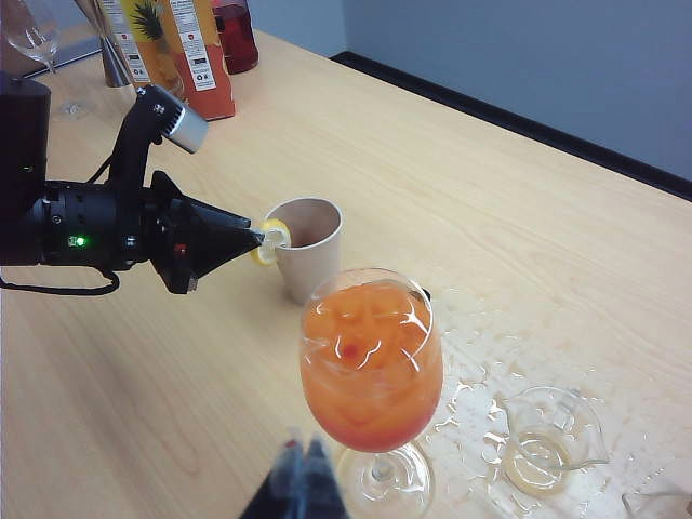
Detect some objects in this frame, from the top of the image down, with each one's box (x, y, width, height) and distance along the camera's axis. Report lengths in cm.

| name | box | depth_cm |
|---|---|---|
| empty wine glass | [2, 0, 88, 119] | 78.1 |
| metal jigger | [75, 0, 58, 88] | 89.8 |
| red bottle | [212, 0, 46, 74] | 86.4 |
| beige cup | [266, 197, 77, 108] | 49.5 |
| wine glass with orange drink | [300, 269, 142, 250] | 23.5 |
| small glass pitcher | [502, 386, 107, 110] | 39.1 |

